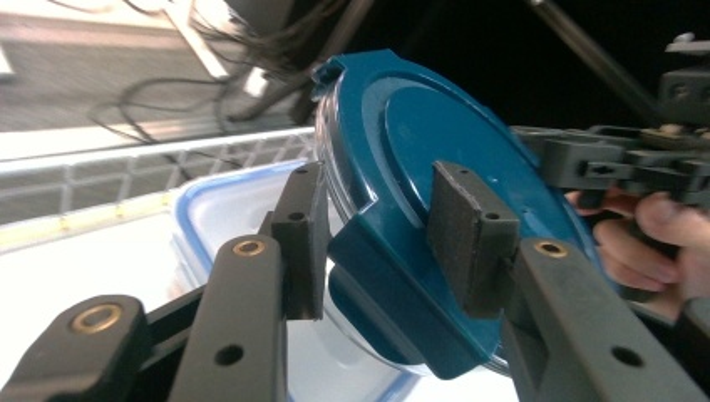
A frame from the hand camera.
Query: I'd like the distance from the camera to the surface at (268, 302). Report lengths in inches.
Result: 2.4 in
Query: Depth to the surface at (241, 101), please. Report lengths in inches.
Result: 66.7 in
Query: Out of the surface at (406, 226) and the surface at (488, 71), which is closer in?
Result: The surface at (406, 226)
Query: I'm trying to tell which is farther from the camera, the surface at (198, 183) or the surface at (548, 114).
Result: The surface at (548, 114)
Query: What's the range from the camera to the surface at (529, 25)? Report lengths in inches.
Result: 41.4 in
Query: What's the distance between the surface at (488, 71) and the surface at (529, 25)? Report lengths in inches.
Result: 6.6 in
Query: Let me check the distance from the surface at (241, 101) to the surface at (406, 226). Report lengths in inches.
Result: 68.4 in
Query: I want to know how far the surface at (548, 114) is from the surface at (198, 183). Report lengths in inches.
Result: 43.8 in
